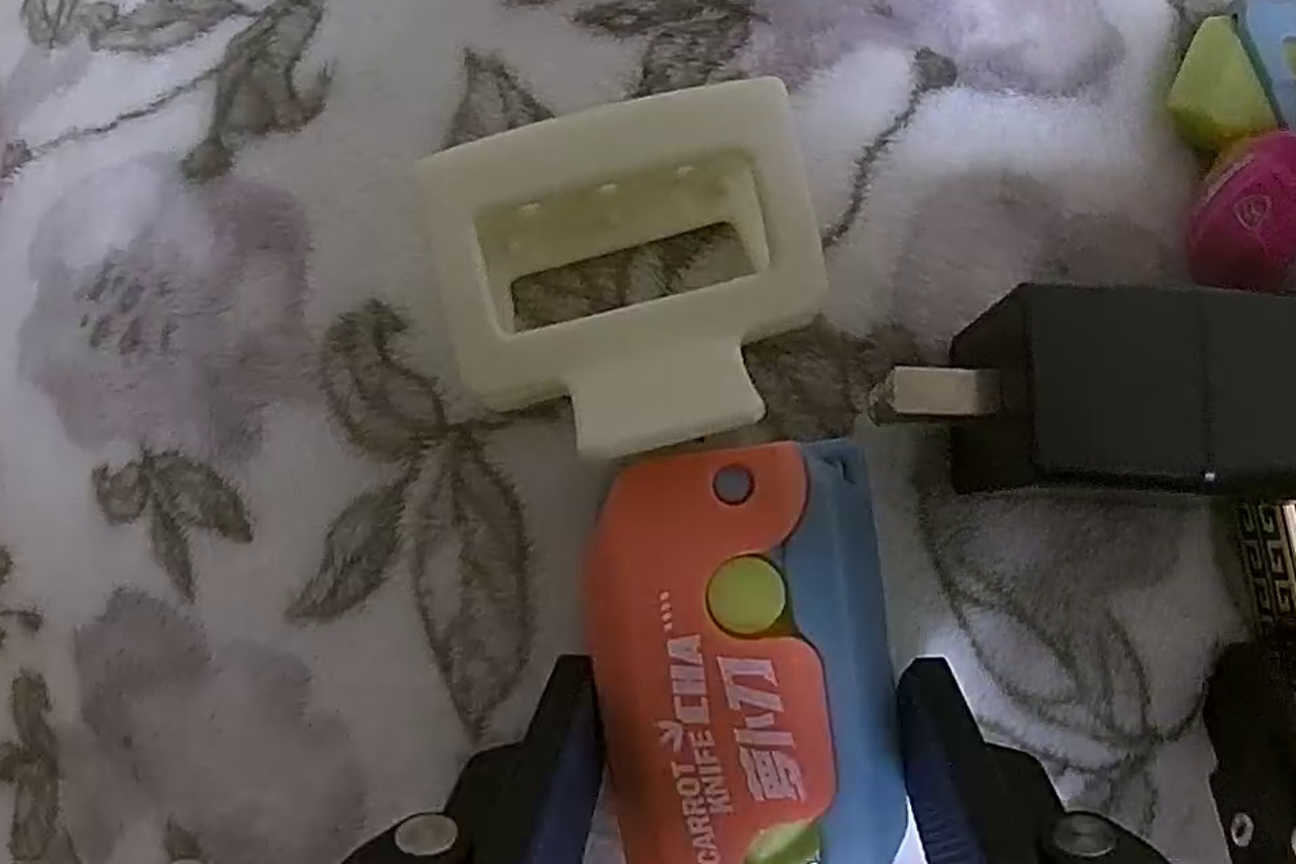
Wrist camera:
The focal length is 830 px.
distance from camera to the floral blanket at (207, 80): 12.4 cm
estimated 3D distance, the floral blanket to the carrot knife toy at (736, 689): 14.7 cm
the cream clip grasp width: 5.0 cm
